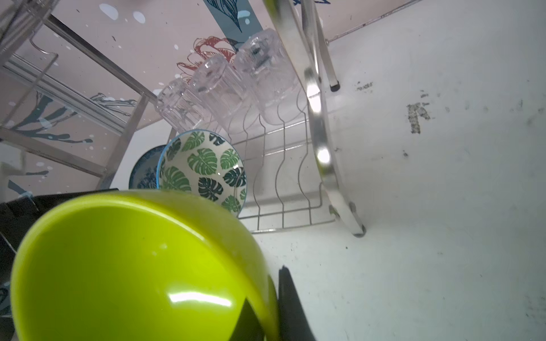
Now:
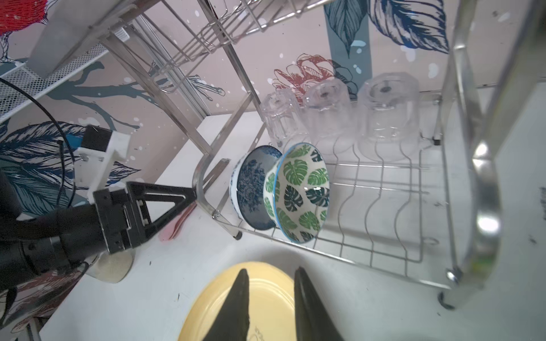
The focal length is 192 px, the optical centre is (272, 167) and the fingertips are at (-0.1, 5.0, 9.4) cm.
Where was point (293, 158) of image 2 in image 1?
[193, 149]
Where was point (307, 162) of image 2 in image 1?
[211, 148]
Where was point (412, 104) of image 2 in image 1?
[276, 59]
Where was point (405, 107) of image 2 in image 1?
[273, 64]
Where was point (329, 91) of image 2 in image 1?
[213, 69]
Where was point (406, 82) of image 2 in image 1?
[270, 39]
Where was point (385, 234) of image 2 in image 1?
[292, 191]
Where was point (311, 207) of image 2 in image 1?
[230, 191]
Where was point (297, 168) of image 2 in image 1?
[205, 157]
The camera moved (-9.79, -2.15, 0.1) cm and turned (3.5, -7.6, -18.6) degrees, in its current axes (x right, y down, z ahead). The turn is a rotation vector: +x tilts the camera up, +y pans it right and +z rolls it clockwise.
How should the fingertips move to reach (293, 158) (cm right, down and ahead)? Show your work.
In image 1: (193, 149)
Lens distortion: small
Corrected for the turn = (193, 149) rotated by (-3.5, 7.6, 18.6) degrees = (229, 142)
Shift in x = 229 - 293 = -64 px
Pixels from centre = 229 - 272 = -43 px
Depth = (focal length * move right - pixels from centre * move ahead) / shift = (192 * (-9.79) - (-43) * 0.1) / (-64) = (-1879.68 - (-4.3)) / (-64) = -1875.38 / (-64) = 29.3 cm
Right of the camera = (x - centre x) * depth / focal length = (293 - 272) * 29.3 / 192 = 3.2 cm
Down from the camera = (y - centre y) * depth / focal length = (158 - 167) * 29.3 / 192 = -1.4 cm
From the fingertips = (right, down, depth) - fingertips = (3.2, -1.4, 29.3) - (-0.1, 5.0, 9.4) = (3.3, -6.4, 19.9) cm
Between the fingers? no
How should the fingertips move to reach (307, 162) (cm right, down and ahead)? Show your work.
In image 1: (211, 148)
Lens distortion: small
Corrected for the turn = (211, 148) rotated by (-3.5, 7.6, 18.6) degrees = (245, 146)
Shift in x = 245 - 307 = -62 px
Pixels from centre = 245 - 272 = -27 px
Depth = (focal length * move right - pixels from centre * move ahead) / shift = (192 * (-9.79) - (-27) * 0.1) / (-62) = (-1879.68 - (-2.7)) / (-62) = -1876.98 / (-62) = 30.3 cm
Right of the camera = (x - centre x) * depth / focal length = (307 - 272) * 30.3 / 192 = 5.5 cm
Down from the camera = (y - centre y) * depth / focal length = (162 - 167) * 30.3 / 192 = -0.8 cm
From the fingertips = (right, down, depth) - fingertips = (5.5, -0.8, 30.3) - (-0.1, 5.0, 9.4) = (5.6, -5.8, 20.9) cm
Between the fingers? no
